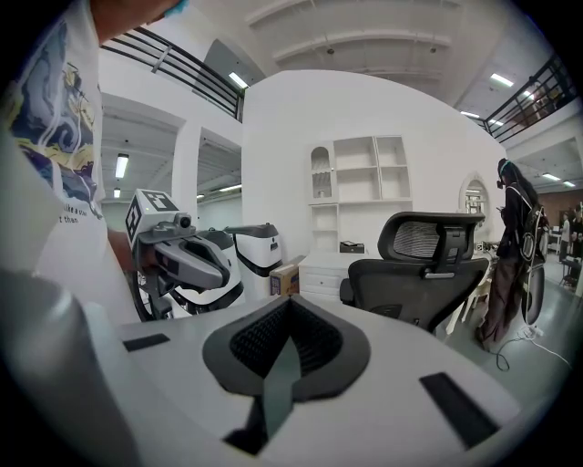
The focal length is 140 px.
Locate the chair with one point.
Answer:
(427,275)

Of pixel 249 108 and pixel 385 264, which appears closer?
pixel 385 264

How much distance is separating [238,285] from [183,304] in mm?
412

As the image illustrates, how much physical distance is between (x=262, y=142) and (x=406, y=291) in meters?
2.224

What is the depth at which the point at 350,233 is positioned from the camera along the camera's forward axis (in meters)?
1.417

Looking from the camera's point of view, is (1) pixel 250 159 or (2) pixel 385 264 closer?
(2) pixel 385 264

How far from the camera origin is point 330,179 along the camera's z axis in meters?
1.272

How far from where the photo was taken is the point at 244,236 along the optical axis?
1.261 metres

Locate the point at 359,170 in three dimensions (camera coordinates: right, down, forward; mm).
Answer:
(654, -586, 1213)

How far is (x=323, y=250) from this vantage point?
1492 millimetres

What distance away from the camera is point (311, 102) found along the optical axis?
1433mm

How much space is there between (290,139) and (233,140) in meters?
0.937

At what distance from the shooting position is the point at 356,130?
50.08 inches

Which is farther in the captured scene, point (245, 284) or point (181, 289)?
point (245, 284)

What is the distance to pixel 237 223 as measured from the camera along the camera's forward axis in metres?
4.612

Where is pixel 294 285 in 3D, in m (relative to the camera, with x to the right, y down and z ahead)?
(0.017, 0.497, 1.186)

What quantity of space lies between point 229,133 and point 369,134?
192.0 centimetres

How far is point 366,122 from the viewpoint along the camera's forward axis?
121.1cm
